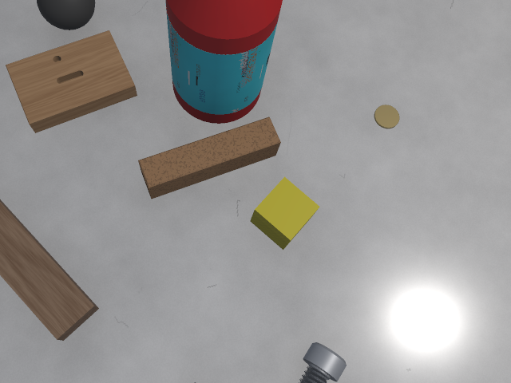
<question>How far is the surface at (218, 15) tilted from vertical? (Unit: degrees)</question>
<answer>about 33 degrees</answer>
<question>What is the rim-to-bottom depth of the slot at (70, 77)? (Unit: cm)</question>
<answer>about 0.7 cm</answer>
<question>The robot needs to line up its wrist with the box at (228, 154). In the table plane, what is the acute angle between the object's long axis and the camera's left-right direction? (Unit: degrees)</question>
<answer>about 22 degrees</answer>
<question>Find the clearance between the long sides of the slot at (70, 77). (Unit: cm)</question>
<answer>about 0.5 cm</answer>
